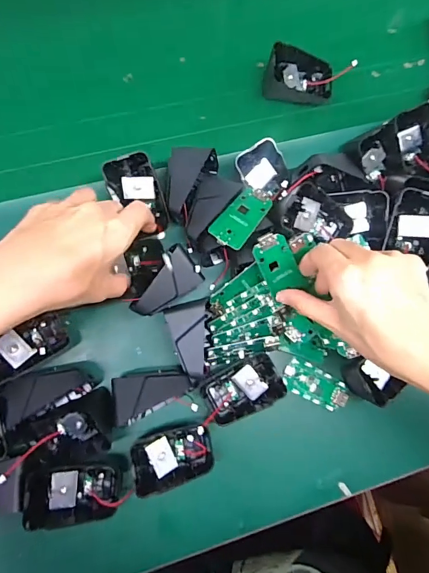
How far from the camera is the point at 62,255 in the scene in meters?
0.239

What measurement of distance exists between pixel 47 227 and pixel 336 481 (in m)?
0.332

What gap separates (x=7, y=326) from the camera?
0.219 metres

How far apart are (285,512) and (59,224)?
1.031 feet

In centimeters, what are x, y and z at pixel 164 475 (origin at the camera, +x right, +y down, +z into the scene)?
(-4.1, 15.8, 32.7)

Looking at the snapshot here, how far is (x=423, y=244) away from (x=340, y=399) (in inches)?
6.39

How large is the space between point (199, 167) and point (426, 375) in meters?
0.239

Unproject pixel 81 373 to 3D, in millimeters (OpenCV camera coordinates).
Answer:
(-108, 70, 320)

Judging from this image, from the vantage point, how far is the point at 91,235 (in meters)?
0.258

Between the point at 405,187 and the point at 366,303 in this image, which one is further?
the point at 405,187

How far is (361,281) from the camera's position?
26.1 centimetres

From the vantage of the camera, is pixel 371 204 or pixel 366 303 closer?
pixel 366 303

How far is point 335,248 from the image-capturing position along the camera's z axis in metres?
0.292

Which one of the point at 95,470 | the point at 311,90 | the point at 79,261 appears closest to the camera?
the point at 79,261

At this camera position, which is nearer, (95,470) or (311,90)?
(95,470)

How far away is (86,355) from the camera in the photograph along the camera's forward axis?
355 millimetres

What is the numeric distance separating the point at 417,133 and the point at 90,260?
0.349 m

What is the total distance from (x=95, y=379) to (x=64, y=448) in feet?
0.195

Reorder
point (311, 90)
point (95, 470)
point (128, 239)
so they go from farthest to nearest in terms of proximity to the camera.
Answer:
point (311, 90) > point (95, 470) > point (128, 239)

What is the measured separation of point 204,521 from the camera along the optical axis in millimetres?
352

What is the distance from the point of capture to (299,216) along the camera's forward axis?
1.142ft

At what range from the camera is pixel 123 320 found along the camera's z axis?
357 millimetres

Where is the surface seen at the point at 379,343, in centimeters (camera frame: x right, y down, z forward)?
(11.2, 3.8, 25.8)
